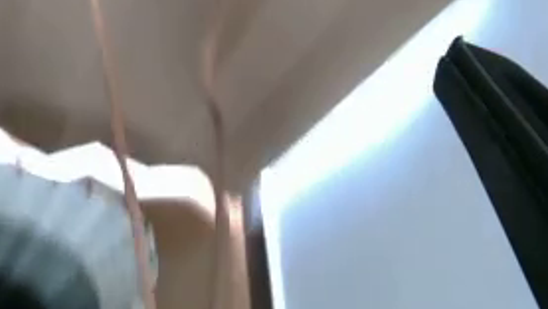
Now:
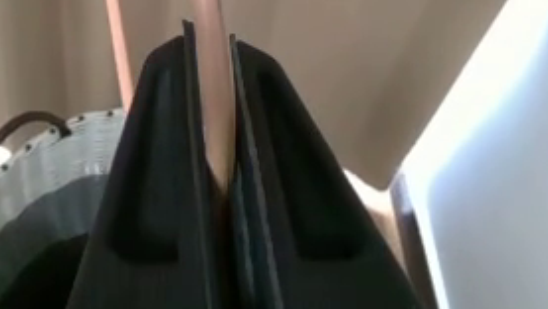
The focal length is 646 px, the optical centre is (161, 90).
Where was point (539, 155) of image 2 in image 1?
[406, 221]
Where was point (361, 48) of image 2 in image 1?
[236, 62]
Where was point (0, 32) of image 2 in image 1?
out of view
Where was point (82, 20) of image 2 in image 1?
out of view
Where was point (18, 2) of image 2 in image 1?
out of view
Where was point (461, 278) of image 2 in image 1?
out of view
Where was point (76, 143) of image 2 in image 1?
out of view
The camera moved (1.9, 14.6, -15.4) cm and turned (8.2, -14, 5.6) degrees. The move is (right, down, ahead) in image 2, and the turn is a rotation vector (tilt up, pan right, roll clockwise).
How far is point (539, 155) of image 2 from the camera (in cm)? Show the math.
In image 1: (406, 221)
Lens distortion: small
Without the rotation = (406, 221) rotated by (-8.2, 14, -5.6) degrees = (645, 310)
Shift in y = 310 - 155 = 155 px
Pixels from centre = 310 - 90 = 220 px
Depth = (focal length * move down - pixels from centre * move ahead) / shift = (646 * 14.6 - 220 * (-15.4)) / 155 = (9431.6 - (-3388)) / 155 = 12819.6 / 155 = 82.7 cm
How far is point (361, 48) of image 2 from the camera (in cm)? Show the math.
In image 1: (236, 62)
Lens distortion: small
Without the rotation = (236, 62) rotated by (-8.2, 14, -5.6) degrees = (406, 140)
Shift in y = 140 - 48 = 92 px
Pixels from centre = 140 - 90 = 50 px
Depth = (focal length * move down - pixels from centre * move ahead) / shift = (646 * 14.6 - 50 * (-15.4)) / 92 = (9431.6 - (-770)) / 92 = 10201.6 / 92 = 110.9 cm
